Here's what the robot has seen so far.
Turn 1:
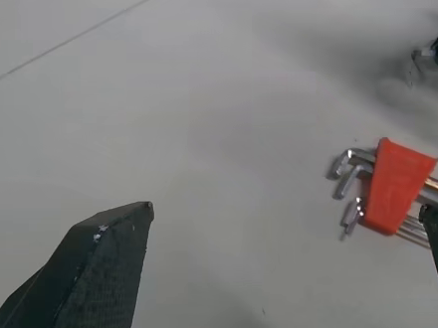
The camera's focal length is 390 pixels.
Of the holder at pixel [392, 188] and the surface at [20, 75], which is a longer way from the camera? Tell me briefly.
The surface at [20, 75] is further away.
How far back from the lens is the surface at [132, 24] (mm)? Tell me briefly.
Roughly 267 mm.
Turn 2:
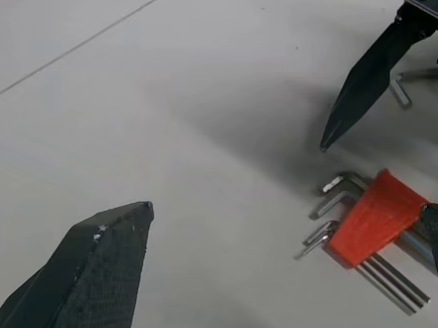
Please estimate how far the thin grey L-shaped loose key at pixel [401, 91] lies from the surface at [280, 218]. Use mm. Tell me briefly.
They're about 113 mm apart.
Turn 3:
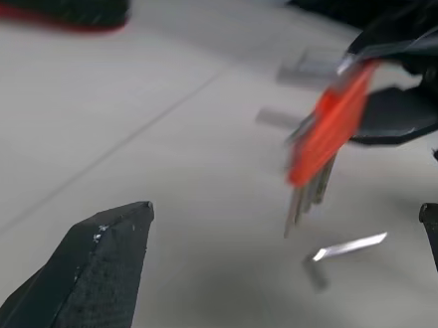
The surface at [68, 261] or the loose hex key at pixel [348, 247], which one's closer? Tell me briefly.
Should be the surface at [68, 261].
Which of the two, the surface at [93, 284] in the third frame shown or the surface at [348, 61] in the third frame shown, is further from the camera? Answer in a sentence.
The surface at [348, 61] in the third frame shown is more distant.
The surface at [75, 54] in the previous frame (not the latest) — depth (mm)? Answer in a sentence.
The camera is 259 mm from the surface at [75, 54] in the previous frame (not the latest).
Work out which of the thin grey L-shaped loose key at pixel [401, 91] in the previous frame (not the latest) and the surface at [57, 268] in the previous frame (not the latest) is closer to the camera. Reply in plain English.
Looks like the surface at [57, 268] in the previous frame (not the latest).
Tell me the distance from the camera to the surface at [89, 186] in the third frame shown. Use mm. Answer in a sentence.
The camera is 289 mm from the surface at [89, 186] in the third frame shown.
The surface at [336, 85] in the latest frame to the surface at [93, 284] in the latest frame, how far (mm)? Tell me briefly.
Estimated: 84 mm.
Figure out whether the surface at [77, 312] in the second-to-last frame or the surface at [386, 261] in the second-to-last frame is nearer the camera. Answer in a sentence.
Pretty sure it's the surface at [77, 312] in the second-to-last frame.
